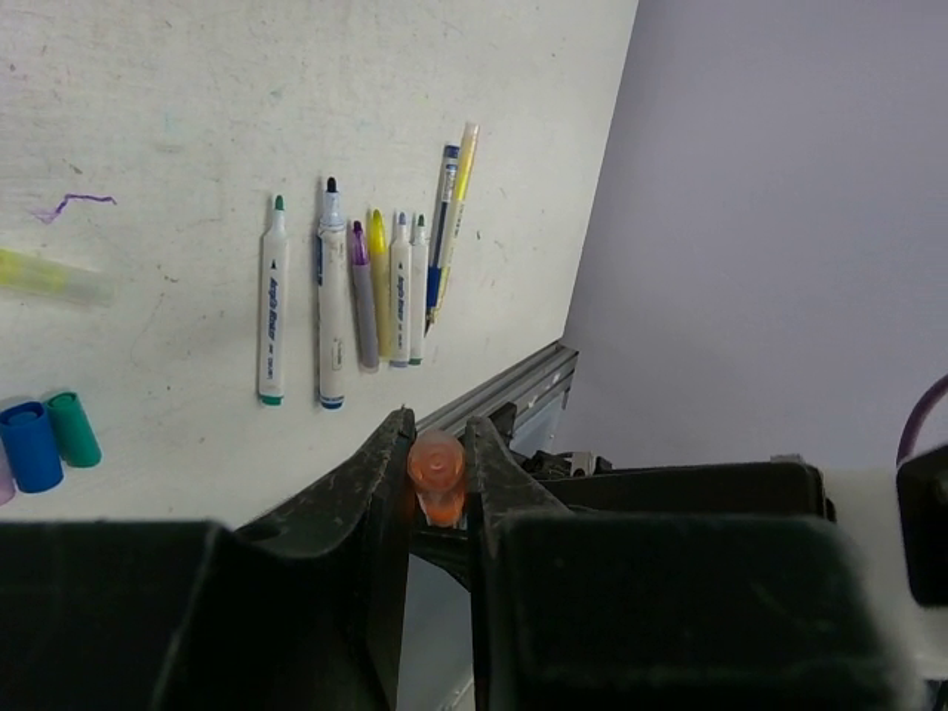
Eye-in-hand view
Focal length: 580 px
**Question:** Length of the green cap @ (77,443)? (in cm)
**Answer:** 3.1

